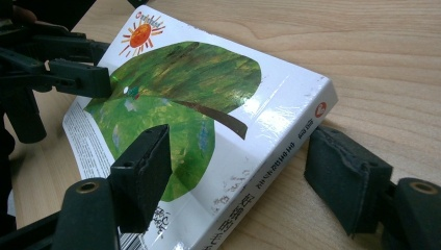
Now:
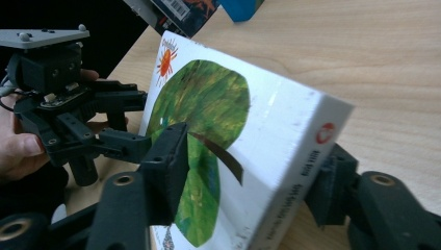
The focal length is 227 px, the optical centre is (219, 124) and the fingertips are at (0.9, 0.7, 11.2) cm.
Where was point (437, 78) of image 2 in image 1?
[397, 45]
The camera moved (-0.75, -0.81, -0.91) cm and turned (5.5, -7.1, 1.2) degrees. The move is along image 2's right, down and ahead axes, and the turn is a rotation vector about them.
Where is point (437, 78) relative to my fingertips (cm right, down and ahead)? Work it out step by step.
Same point in image 1: (397, 45)
Lens distortion: small
Without the rotation = (397, 45) rotated by (-5.5, 7.1, -1.2) degrees = (439, 57)
Shift in y = 57 − 78 = -21 px
Pixels from centre = 57 − 124 = -67 px
Depth = (focal length × move down − pixels from centre × move ahead) ÷ shift = (227 × (-0.81) − (-67) × (-0.91)) ÷ (-21) = (-183.87 − 60.97) ÷ (-21) = -244.84 ÷ (-21) = 11.7 cm
Right of the camera = (x − centre x) × depth ÷ focal length = (437 − 219) × 11.7 ÷ 227 = 11.2 cm
Down from the camera = (y − centre y) × depth ÷ focal length = (78 − 124) × 11.7 ÷ 227 = -2.4 cm
From the fingertips = (right, down, depth) − fingertips = (11.2, -2.4, 11.7) − (0.9, 0.7, 11.2) = (10.3, -3.1, 0.5) cm
Between the fingers? no
